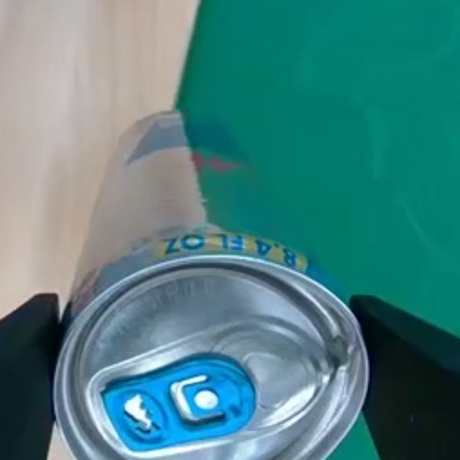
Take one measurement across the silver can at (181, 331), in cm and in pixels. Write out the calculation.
Physical size ≈ 4.6 cm
Edges: (59, 427), (288, 249)
Size in pixels = √((288 − 59)² + (427 − 249)²) = 290 px
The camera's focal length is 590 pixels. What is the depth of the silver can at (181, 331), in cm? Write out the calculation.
Depth = focal length × physical size ÷ size in pixels = 590 × 4.6 ÷ 290 = 9.4 cm
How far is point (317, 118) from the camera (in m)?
0.30
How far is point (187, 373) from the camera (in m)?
0.09
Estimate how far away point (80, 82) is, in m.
0.25
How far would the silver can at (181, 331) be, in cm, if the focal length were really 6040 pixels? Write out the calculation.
Depth = focal length × physical size ÷ size in pixels = 6040 × 4.6 ÷ 290 = 95.8 cm
